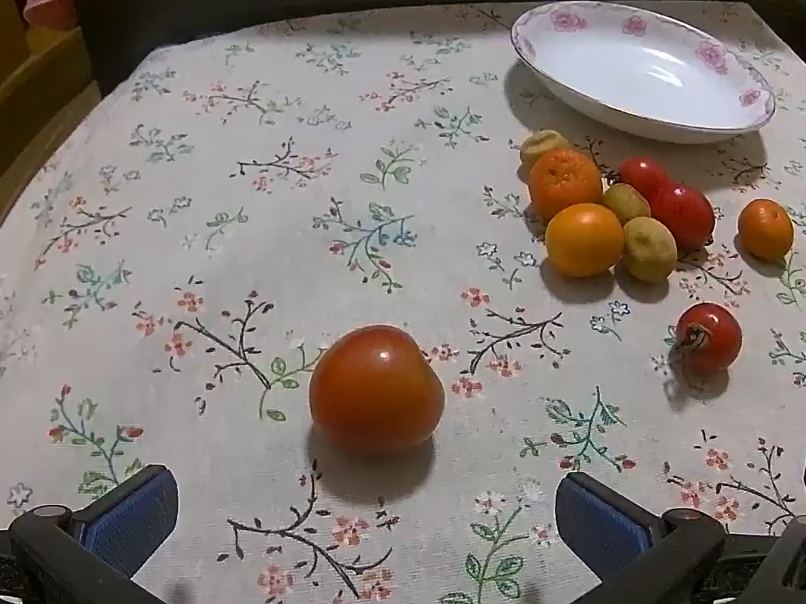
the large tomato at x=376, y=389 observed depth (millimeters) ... 177
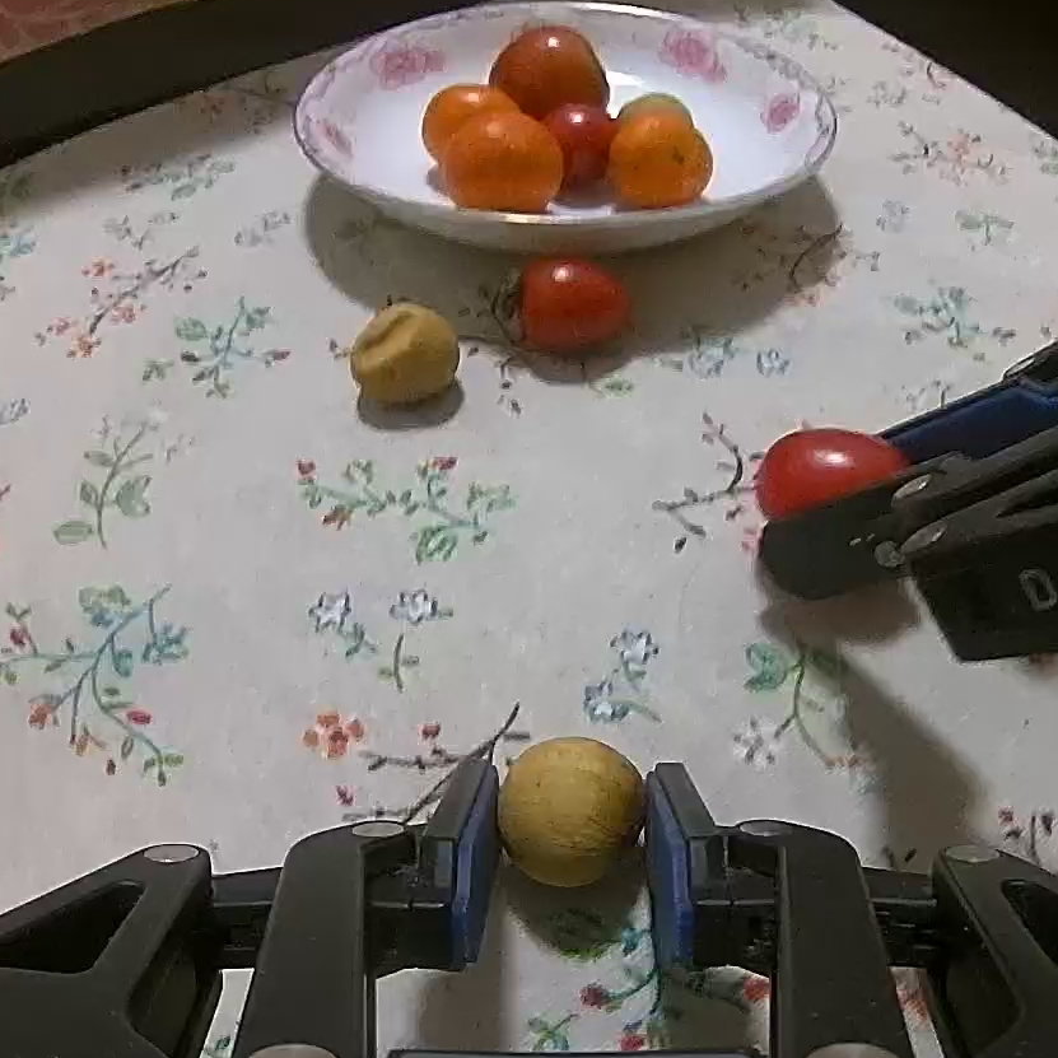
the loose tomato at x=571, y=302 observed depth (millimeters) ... 243
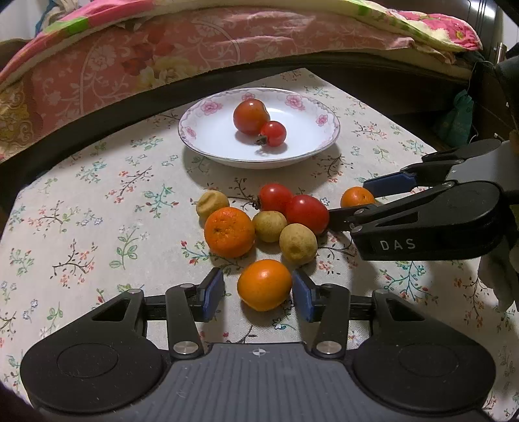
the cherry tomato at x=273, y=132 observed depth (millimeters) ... 246
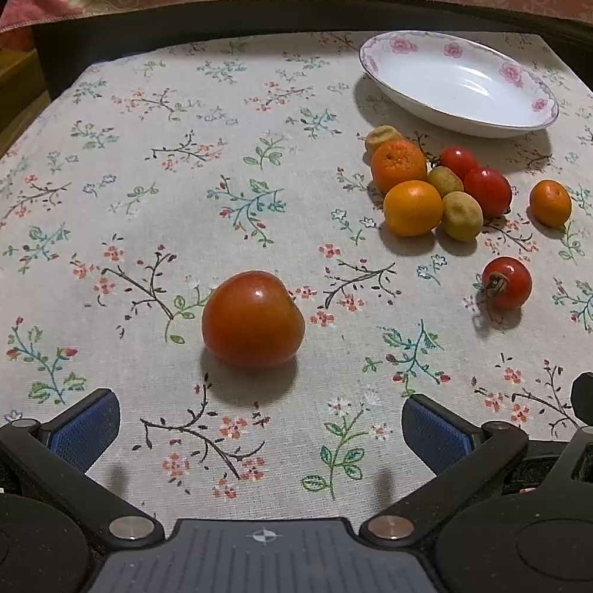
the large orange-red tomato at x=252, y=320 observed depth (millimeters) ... 173
